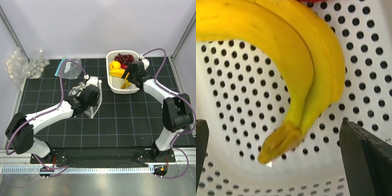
Question: which is nearer, point [264, 64] or point [292, 147]
Answer: Point [292, 147] is nearer the lens.

Question: what is distance of point [257, 96] to the camera
(in centimeters)
Answer: About 26.4 cm from the camera.

Question: How far is point [279, 194] beyond point [358, 168] as seen from the camera? (in centimeters)
Answer: Around 11.3 cm, I think.

Question: What is the true 3D distance from point [279, 194] to point [264, 64]? (in centimeters)
Answer: 11.6 cm or so.

Question: i need the depth for point [267, 175]
(in centimeters)
Answer: 26.2 cm, roughly.

Question: Depth estimate for point [233, 85], please. (in centimeters)
Answer: Maybe 27.4 cm.

